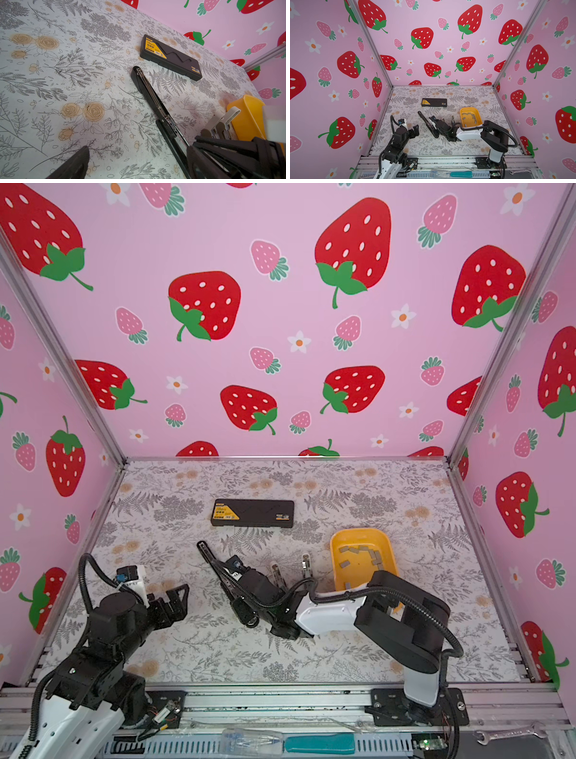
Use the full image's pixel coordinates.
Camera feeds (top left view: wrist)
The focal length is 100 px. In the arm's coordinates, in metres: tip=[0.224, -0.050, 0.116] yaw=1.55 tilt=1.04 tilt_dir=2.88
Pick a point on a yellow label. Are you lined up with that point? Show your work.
Yellow label: at (152, 48)
Where the gripper would land if lowered straight down: (115, 154)
Error right in the image ≈ 0.086 m
Error up in the image ≈ 0.281 m
Image right, in the arm's axes = (cos(yaw), sin(yaw)) = (cos(1.55), sin(1.55)) = (0.021, 1.000)
Image up, in the arm's axes = (-sin(yaw), cos(yaw)) = (-1.000, 0.021)
Move = error right * image right + error up * image up = 0.086 * (0.021, 1.000) + 0.281 * (-1.000, 0.021) = (-0.279, 0.092) m
New position = tip + move = (0.224, -0.050) + (-0.279, 0.092) = (-0.055, 0.042) m
Distance to move = sqrt((-0.279)^2 + 0.092^2) = 0.294 m
Lined up (within 0.02 m)? 0.294 >= 0.02, so no
